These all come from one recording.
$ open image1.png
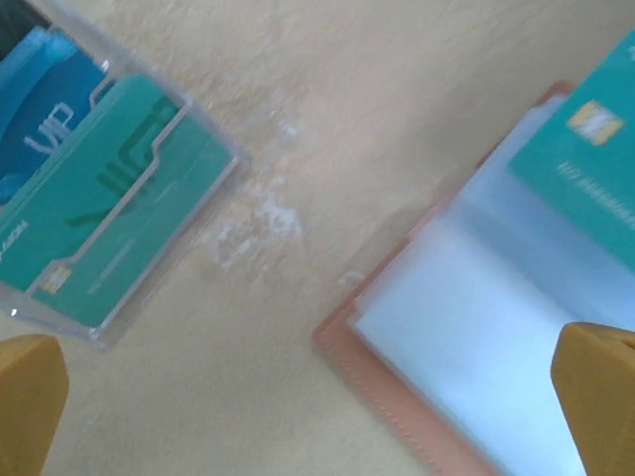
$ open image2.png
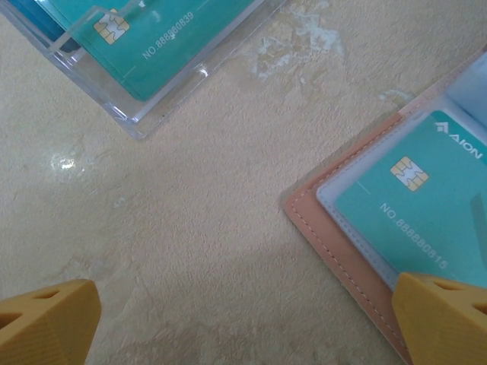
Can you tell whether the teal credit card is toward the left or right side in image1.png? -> Left
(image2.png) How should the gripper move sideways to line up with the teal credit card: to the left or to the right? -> Right
